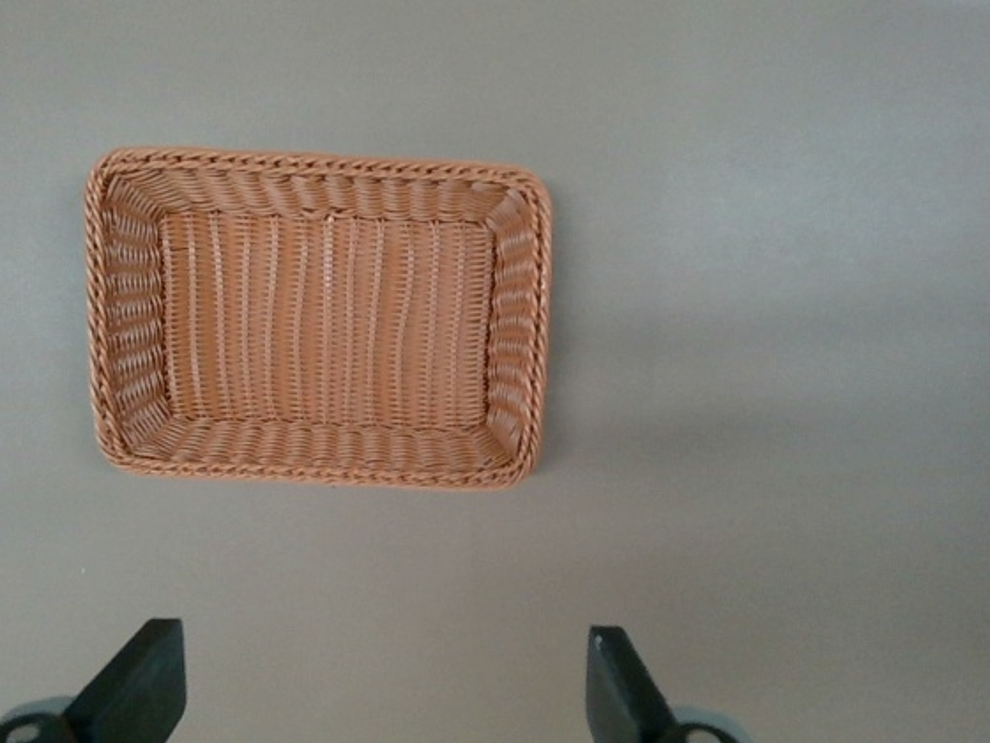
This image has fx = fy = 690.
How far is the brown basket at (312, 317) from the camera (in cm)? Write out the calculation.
Real size ~ 34.6 cm
Edge pixels: (89, 307), (545, 328)
Size in the image = sqrt((545 - 89)**2 + (328 - 307)**2) = 456 px
Depth = focal length * real size / size in the image = 690 * 34.6 / 456 = 52.4 cm
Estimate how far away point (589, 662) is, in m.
0.146
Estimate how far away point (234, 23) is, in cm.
54.3
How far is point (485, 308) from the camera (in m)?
0.576
